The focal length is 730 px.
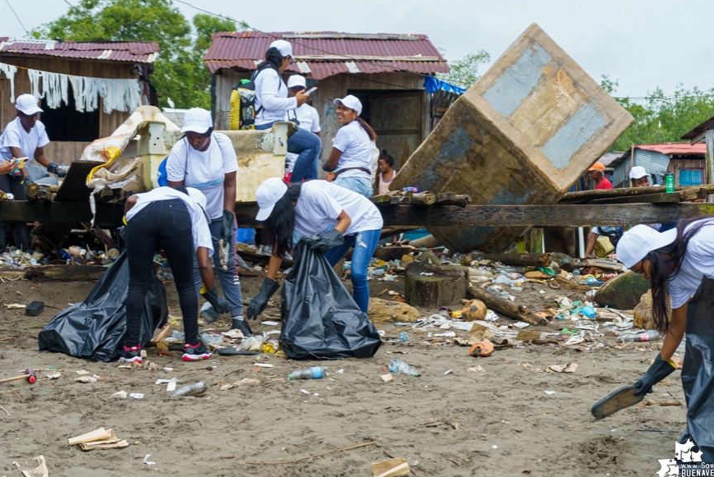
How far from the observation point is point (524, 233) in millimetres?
9258

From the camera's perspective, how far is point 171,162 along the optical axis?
5413 millimetres

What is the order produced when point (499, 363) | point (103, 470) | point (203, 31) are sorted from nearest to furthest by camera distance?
point (103, 470)
point (499, 363)
point (203, 31)

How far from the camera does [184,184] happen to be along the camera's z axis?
553cm

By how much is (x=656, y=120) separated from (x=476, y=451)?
111 feet

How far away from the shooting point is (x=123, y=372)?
182 inches

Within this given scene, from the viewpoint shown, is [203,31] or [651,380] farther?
[203,31]

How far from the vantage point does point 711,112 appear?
33478 millimetres

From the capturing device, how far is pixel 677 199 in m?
7.11

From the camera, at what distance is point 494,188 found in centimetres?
791

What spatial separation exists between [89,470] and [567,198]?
6642mm

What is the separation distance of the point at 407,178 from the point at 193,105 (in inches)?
537

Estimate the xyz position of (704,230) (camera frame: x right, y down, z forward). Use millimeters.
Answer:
(1512, -36, 3203)

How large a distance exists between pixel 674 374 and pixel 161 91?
1772cm

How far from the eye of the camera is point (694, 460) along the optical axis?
3.06 m

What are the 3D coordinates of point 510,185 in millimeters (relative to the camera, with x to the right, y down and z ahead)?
(1642, -570, 7816)

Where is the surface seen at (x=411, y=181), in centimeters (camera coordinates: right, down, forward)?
(60, -63, 809)

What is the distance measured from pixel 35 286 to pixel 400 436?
505cm

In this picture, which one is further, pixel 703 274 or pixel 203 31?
pixel 203 31

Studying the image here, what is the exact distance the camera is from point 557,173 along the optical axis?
7449 millimetres

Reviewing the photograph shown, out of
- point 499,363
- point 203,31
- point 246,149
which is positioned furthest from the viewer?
point 203,31

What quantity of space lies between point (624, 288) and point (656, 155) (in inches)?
601

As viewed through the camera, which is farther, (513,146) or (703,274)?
(513,146)
